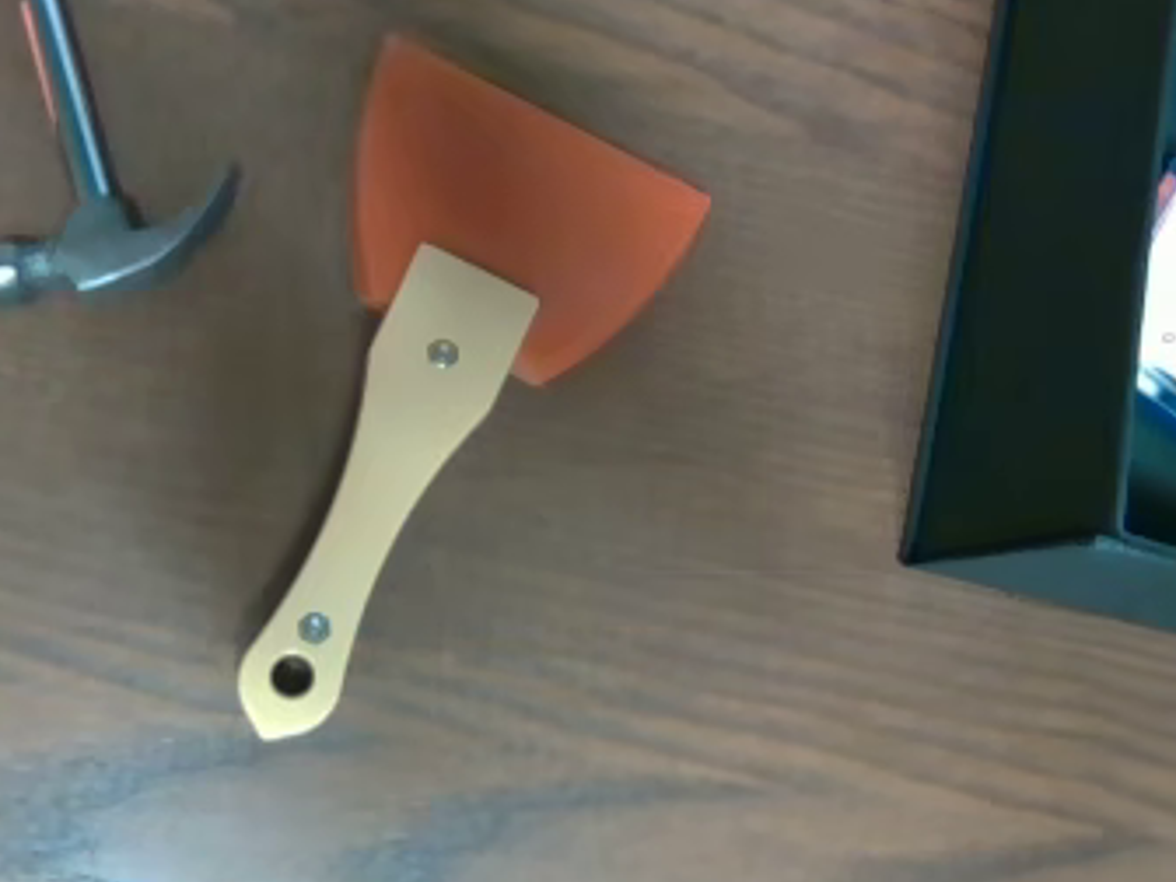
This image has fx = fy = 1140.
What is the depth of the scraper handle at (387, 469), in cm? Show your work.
Physical size ~ 12.7 cm
Opposite edges: (260, 736), (482, 272)
Size in pixels = sqrt((482 - 260)**2 + (736 - 272)**2) = 514 px
Distance = focal length * physical size / size in pixels = 1140 * 12.7 / 514 = 28.2 cm
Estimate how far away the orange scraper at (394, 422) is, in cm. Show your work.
Physical size ~ 17.5 cm
Opposite edges: (246, 712), (552, 117)
Size in pixels = sqrt((552 - 246)**2 + (712 - 117)**2) = 669 px
Distance = focal length * physical size / size in pixels = 1140 * 17.5 / 669 = 29.8 cm
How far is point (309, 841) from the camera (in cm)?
28.6
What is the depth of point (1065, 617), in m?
0.316
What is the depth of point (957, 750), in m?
0.309
